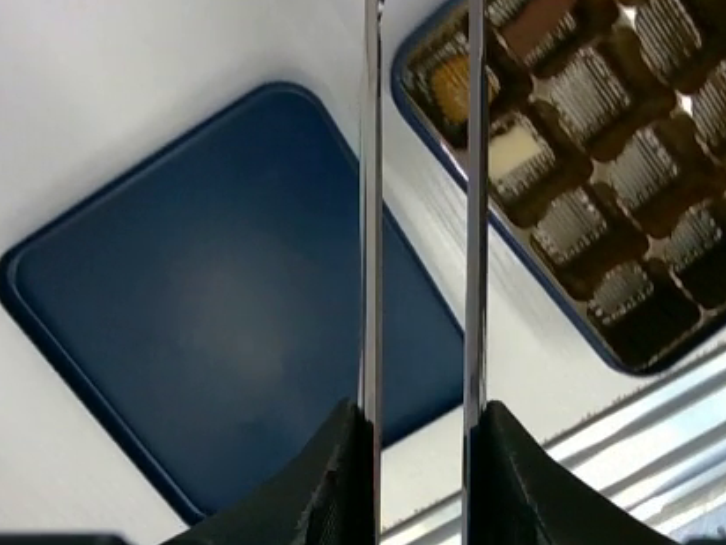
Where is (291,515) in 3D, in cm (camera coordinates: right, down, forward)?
(-0.9, 3.0, 8.4)

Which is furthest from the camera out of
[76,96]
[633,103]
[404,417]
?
[404,417]

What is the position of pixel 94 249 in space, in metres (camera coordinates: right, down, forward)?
(-0.130, -0.010, 0.354)

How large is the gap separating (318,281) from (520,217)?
0.106 m

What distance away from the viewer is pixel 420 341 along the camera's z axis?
360mm

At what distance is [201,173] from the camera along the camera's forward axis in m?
0.342

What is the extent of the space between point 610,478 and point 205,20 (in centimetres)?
31.6

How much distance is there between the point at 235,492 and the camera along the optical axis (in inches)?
15.21

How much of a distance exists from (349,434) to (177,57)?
0.852 feet

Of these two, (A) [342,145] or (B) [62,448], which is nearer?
(A) [342,145]

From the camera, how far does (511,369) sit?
1.191ft

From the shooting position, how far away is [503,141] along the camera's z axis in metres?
0.311

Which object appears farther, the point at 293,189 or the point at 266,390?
the point at 266,390

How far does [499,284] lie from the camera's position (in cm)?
35.2

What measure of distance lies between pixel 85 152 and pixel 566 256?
235 millimetres

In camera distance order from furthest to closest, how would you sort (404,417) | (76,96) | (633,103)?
1. (404,417)
2. (76,96)
3. (633,103)

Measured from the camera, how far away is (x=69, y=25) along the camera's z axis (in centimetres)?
33.0

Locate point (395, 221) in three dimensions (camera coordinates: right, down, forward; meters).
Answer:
(0.017, -0.025, 0.345)

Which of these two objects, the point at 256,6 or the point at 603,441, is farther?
the point at 603,441

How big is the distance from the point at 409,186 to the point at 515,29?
86mm

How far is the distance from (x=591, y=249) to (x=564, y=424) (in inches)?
4.01

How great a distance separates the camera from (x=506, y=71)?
0.310 m

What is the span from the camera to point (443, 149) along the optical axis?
11.20 inches
